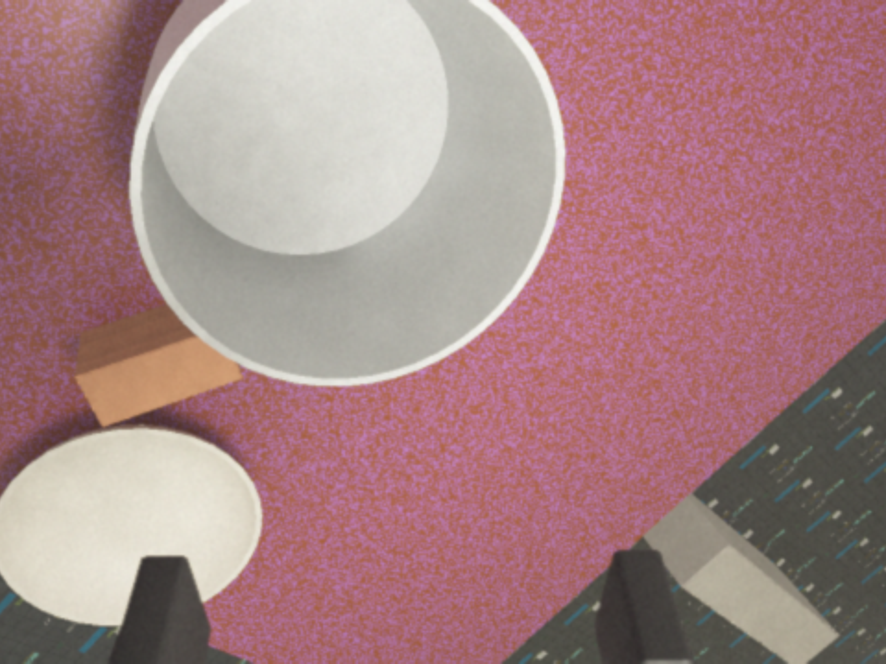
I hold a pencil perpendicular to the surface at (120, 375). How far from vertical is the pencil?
1 deg.
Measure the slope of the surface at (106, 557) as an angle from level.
27 deg.
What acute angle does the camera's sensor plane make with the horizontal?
35 deg.
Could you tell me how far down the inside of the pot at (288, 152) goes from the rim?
11.3 cm.
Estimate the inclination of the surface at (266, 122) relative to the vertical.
90 deg.
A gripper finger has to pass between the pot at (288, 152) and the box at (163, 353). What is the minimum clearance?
2.3 cm.
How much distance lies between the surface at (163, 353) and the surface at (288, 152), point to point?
11.2 cm.
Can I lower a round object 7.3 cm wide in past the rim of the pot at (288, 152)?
Yes.
